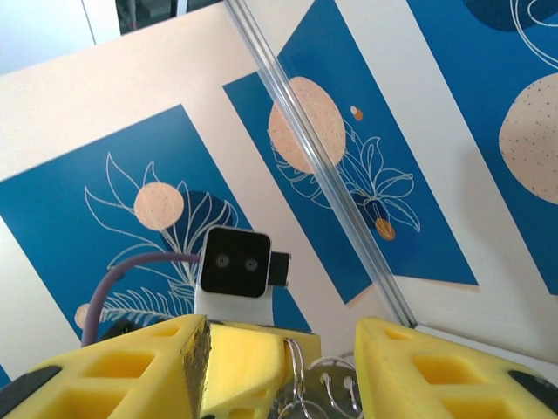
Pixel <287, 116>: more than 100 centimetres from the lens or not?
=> no
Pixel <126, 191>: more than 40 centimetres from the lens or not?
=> yes
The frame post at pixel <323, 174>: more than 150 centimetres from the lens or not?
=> no
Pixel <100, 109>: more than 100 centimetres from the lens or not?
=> no
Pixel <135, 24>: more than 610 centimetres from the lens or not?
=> no
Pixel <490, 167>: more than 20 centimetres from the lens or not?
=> yes
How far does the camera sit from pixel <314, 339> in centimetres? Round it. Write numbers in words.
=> fifteen centimetres
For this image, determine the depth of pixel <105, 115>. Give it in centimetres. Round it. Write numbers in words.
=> seventy-two centimetres
